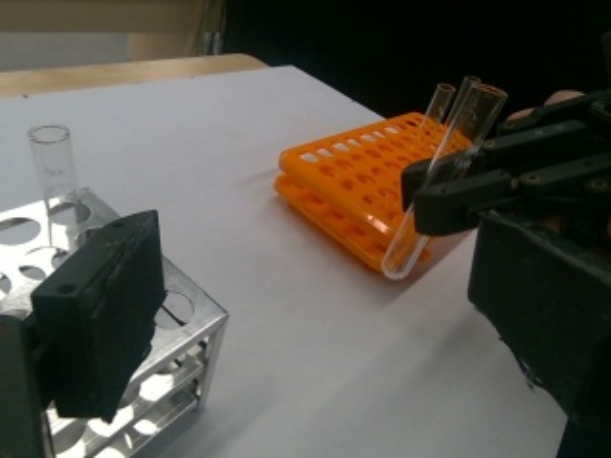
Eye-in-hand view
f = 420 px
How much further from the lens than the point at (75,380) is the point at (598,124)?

13.9 cm

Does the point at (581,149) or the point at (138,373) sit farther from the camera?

the point at (581,149)

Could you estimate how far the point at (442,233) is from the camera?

19.2 cm

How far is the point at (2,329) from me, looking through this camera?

6.1 cm

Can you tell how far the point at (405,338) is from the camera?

28.4 cm

